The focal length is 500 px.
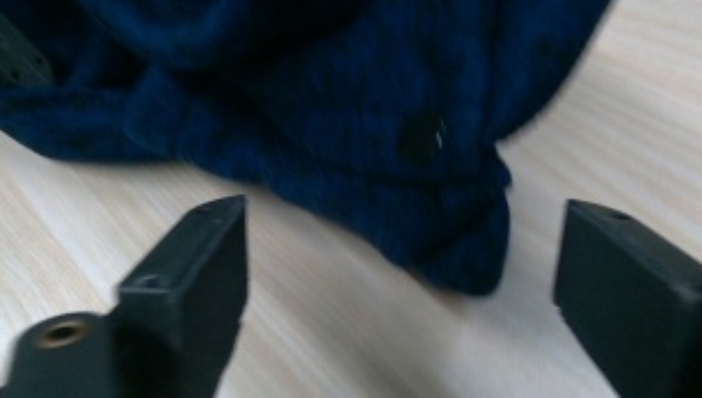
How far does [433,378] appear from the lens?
149 mm

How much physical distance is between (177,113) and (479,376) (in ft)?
0.417

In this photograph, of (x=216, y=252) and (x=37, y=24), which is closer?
(x=216, y=252)

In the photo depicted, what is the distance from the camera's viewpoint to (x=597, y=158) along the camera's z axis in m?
0.188

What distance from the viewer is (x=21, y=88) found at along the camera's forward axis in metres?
0.187

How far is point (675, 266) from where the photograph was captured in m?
0.071

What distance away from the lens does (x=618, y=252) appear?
0.079m

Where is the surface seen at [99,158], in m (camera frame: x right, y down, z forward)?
(-0.099, -0.016, 0.194)

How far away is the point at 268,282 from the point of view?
0.552 feet

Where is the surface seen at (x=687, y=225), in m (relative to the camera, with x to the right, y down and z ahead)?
(0.118, 0.009, 0.172)

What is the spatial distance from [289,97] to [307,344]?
0.076 metres

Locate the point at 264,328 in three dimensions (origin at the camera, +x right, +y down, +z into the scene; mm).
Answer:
(-28, 41, 160)

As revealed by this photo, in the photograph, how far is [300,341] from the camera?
157 mm

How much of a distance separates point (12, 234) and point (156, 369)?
0.494ft

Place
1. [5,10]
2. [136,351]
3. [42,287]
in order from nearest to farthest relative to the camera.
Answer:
[136,351] → [42,287] → [5,10]

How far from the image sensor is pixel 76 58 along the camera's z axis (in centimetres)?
20.2

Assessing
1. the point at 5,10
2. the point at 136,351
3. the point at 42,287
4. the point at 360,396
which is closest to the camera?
the point at 136,351

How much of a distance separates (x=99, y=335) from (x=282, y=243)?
0.366 feet

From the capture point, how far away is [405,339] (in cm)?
15.6

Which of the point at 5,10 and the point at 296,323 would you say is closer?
the point at 296,323

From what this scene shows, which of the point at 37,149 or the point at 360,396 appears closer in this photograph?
the point at 360,396
